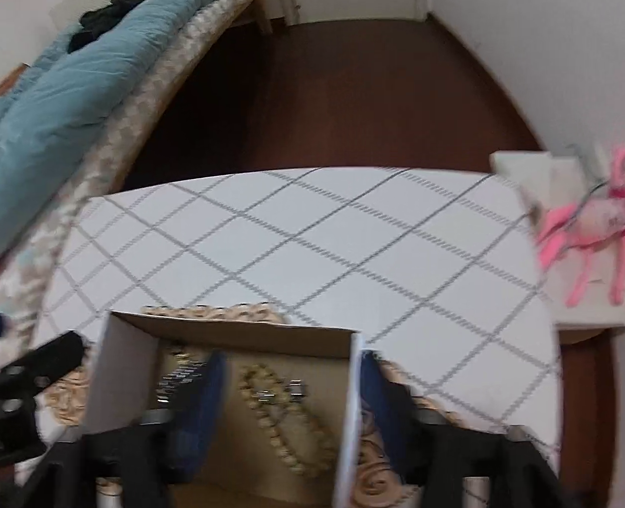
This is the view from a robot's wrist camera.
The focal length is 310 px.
Operator: What depth does the camera see the spot at pixel (486,210) at?
Robot: ~26.0 centimetres
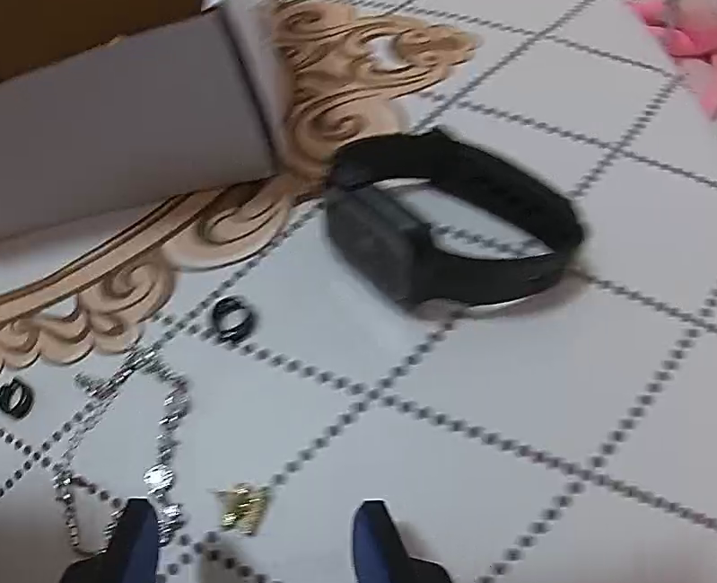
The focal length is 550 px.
Operator: What depth does the camera see the spot at pixel (641,537) at?
Robot: ~12.3 centimetres
